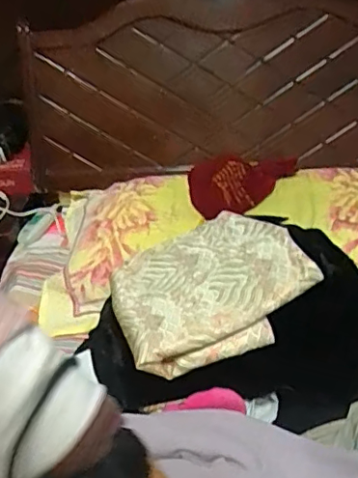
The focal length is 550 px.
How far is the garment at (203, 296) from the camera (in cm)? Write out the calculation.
Edges: (130, 351), (315, 262)
Physical span ≈ 26.4 cm
Apparent span = √((315 - 130)² + (351 - 262)²) = 205 px
Depth = focal length · physical span / apparent span = 550 · 26.4 / 205 = 70.8 cm
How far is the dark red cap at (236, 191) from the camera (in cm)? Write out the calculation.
Edges: (188, 186), (298, 168)
Physical span ≈ 19.2 cm
Apparent span = √((298 - 188)² + (186 - 168)²) = 111 px
Depth = focal length · physical span / apparent span = 550 · 19.2 / 111 = 95.1 cm
